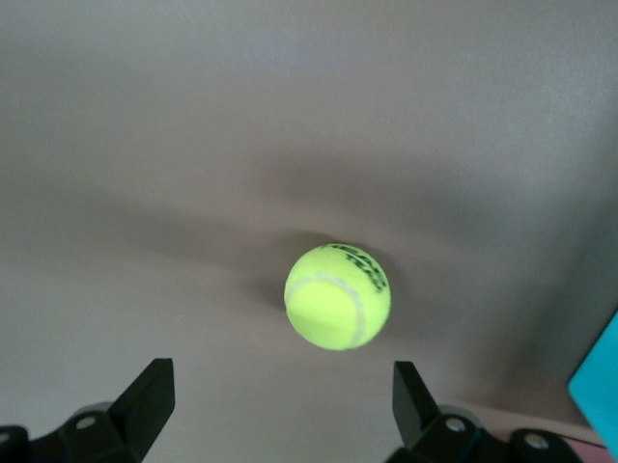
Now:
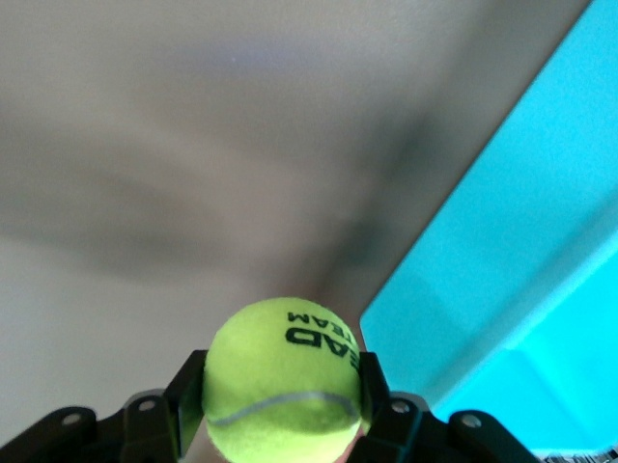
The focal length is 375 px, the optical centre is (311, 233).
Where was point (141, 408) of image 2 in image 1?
on the gripper
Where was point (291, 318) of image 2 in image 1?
moved
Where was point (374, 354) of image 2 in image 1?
on the gripper
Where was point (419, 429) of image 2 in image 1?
on the gripper
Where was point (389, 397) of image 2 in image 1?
on the gripper
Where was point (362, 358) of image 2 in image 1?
on the gripper
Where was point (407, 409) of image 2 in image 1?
on the gripper
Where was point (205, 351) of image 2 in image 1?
on the gripper
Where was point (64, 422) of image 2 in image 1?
on the gripper
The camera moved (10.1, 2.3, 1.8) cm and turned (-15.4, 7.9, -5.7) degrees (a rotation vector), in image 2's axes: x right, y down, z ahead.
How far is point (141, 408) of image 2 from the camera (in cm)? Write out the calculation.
Match in image 1: it moves with the camera, so can't triangulate
Depth by eye ≈ 11.1 cm
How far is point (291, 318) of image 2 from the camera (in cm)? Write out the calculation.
Match in image 1: it moved, so can't triangulate
Depth by eye ≈ 13.9 cm
